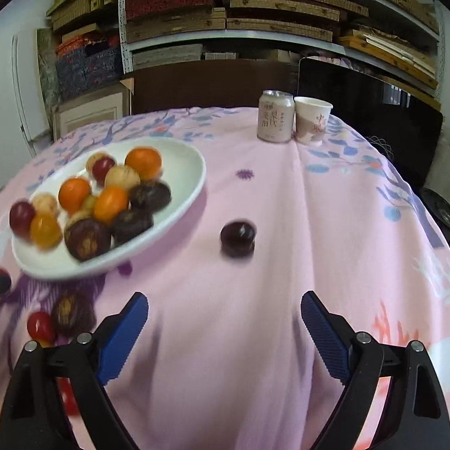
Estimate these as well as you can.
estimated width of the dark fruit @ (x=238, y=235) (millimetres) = 28
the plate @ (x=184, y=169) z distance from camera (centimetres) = 24.7
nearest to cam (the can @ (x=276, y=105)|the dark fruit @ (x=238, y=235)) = dark fruit
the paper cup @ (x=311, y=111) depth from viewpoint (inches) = 11.8
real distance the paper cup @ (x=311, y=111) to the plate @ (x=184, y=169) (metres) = 0.243
